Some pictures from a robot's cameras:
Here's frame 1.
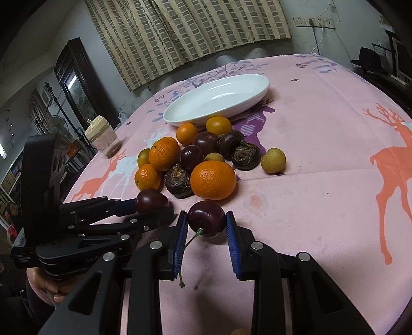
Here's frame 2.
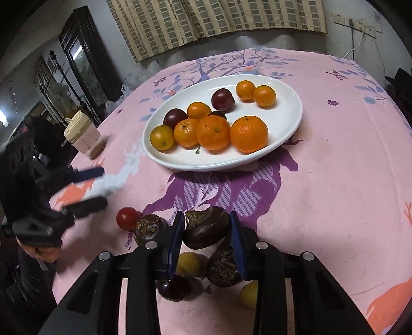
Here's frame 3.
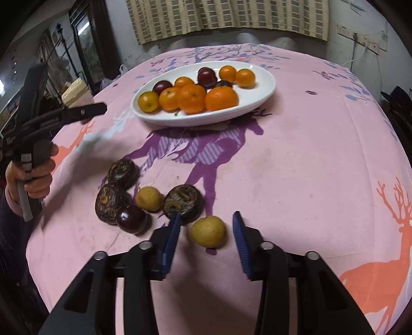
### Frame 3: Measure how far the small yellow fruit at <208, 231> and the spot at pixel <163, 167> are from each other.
It comes to 99 mm.

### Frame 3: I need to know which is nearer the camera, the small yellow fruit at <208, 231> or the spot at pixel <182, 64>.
Looks like the small yellow fruit at <208, 231>.

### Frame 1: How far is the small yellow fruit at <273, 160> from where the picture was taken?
Estimated at 149 mm.

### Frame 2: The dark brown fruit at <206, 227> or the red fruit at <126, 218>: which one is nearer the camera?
The dark brown fruit is nearer.

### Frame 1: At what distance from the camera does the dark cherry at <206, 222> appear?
The dark cherry at <206, 222> sits about 106 mm away.

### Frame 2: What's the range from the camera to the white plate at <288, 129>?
That's 160 mm.

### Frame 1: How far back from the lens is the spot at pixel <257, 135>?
About 214 mm.

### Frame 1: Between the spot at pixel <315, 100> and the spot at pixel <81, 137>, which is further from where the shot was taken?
Farther: the spot at pixel <81, 137>

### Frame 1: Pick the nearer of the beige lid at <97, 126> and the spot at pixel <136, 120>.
It's the beige lid at <97, 126>.

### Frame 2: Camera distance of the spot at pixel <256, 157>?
Roughly 146 mm from the viewpoint.

